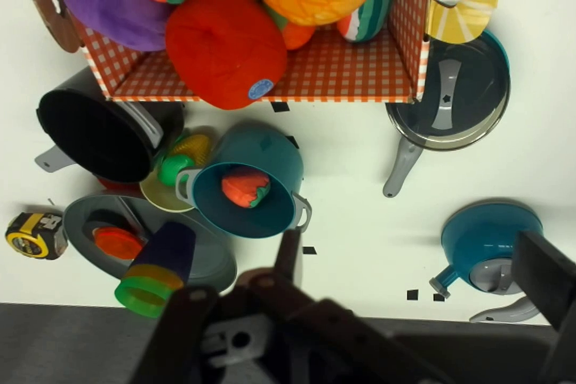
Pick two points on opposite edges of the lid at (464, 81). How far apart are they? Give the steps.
True span ≈ 11.8 cm
Endpoints: (419, 145), (495, 40)
Span in pixels = √((495 - 419)² + (145 - 40)²) = 130 px
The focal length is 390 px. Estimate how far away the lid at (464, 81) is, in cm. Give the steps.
Distance from the camera = focal length · true span / span in pixels = 390 · 11.8 / 130 = 35.4 cm
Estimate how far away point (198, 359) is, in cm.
9.0
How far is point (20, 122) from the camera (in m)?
0.490
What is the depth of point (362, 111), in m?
0.425
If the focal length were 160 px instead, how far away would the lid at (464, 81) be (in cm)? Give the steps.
Distance from the camera = focal length · true span / span in pixels = 160 · 11.8 / 130 = 14.5 cm
